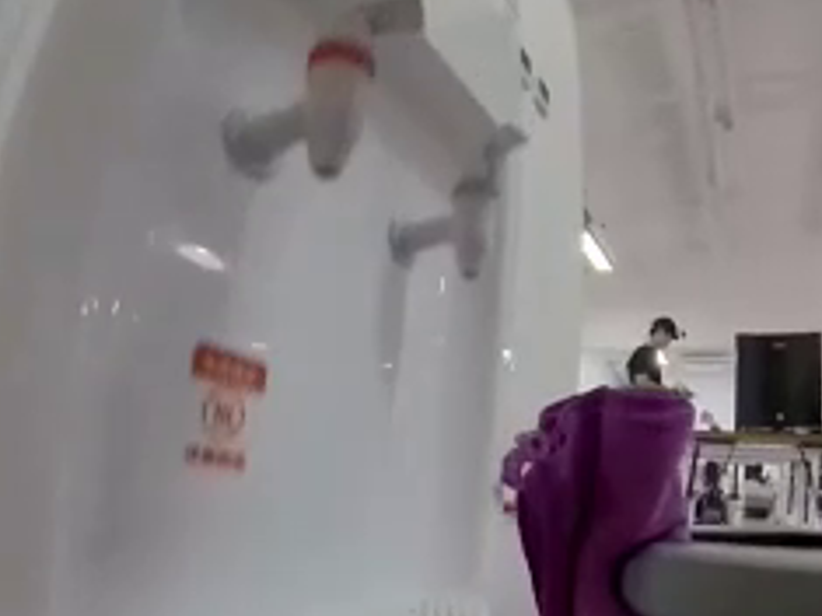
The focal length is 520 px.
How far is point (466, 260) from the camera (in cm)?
25.8
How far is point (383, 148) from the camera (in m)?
0.271
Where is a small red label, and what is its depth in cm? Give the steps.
Location: (232, 404)
Edges: (225, 474), (230, 348)
Size in the image = √((230 − 225)² + (474 − 348)²) = 126 px
Actual size ≈ 4.8 cm
Distance from the camera = focal length × actual size / size in the image = 520 × 4.8 / 126 = 19.8 cm
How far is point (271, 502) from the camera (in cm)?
21.1
